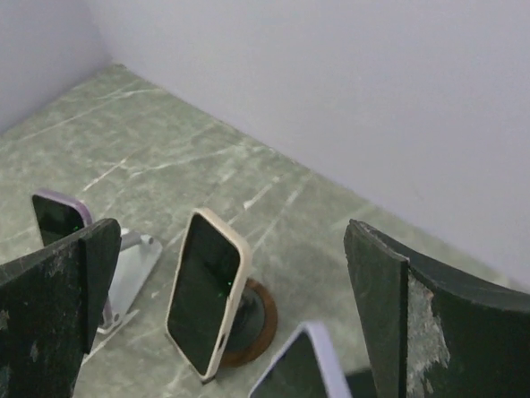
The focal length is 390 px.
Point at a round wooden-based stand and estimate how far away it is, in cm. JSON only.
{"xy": [254, 325], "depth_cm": 38.9}
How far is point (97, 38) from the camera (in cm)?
80.1
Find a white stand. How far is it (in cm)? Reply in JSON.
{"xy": [138, 255], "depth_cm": 47.8}
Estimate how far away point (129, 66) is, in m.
0.789
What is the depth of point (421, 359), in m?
0.085
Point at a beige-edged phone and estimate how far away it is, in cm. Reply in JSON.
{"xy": [215, 254], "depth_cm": 32.3}
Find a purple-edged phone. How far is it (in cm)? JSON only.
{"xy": [304, 375], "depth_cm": 23.5}
